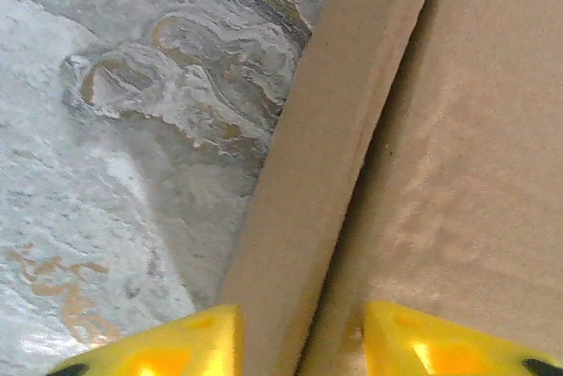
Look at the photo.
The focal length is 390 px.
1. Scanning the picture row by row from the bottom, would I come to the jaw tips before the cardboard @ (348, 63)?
Yes.
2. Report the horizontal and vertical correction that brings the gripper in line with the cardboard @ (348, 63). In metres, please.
Pointing the fingers straight at the cardboard @ (348, 63) calls for a shift of 0.013 m right and 0.054 m up.
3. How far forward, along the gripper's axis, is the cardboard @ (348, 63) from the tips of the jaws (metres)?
To be level with the cardboard @ (348, 63), the gripper must still advance 0.041 m.
